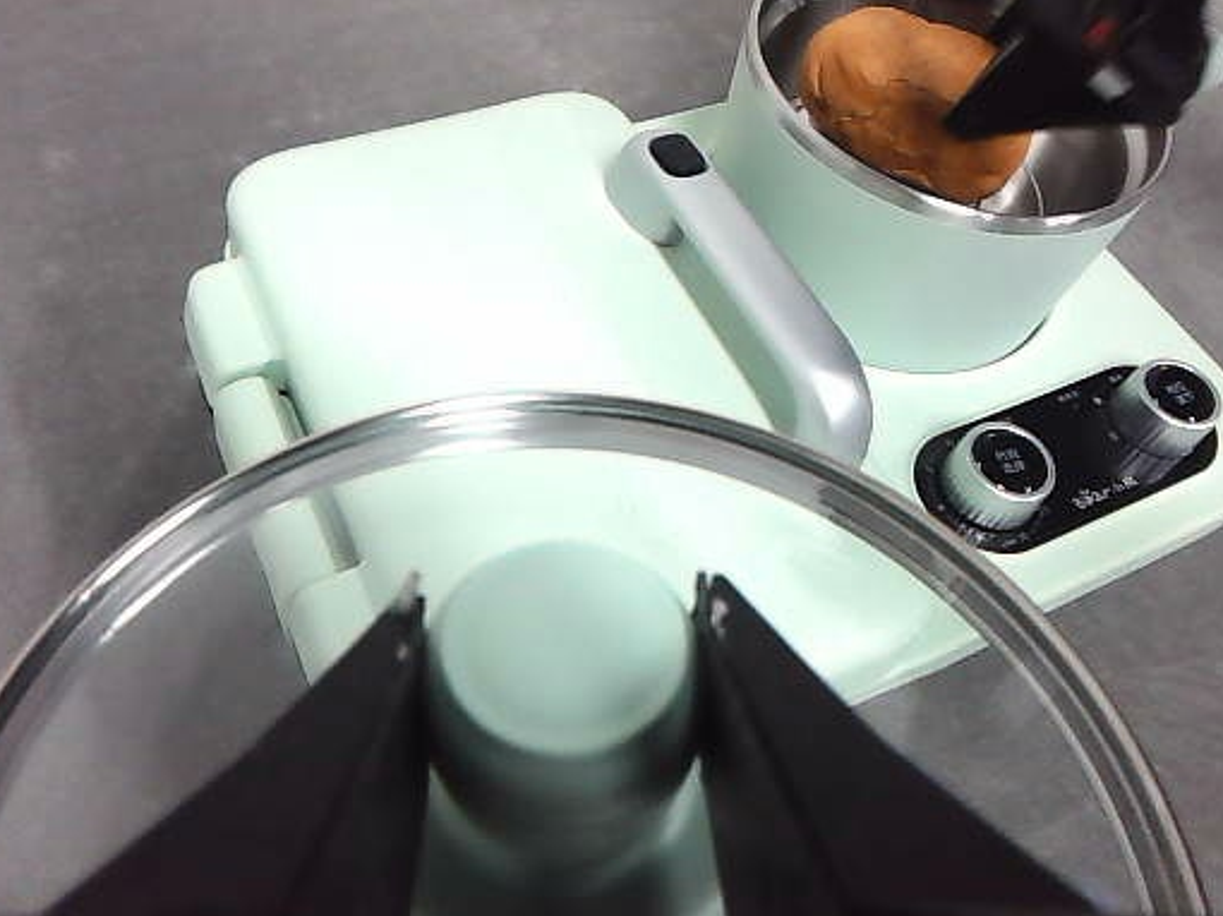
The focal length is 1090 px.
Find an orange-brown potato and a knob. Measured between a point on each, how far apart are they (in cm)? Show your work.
Orange-brown potato: pixel (883, 73), depth ≈ 40.2 cm
Knob: pixel (1001, 468), depth ≈ 37.7 cm
Offset across the image ≈ 14.7 cm
Depth offset = 40.2 - 37.7 = 2.5 cm
Total distance = sqrt(offset across the image^2 + depth offset^2) = sqrt(14.7^2 + 2.5^2) = 14.9 cm
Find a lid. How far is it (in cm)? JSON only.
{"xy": [41, 785], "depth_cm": 14.6}
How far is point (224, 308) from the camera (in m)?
0.37
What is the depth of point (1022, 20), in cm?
37.5
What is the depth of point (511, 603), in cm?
11.3
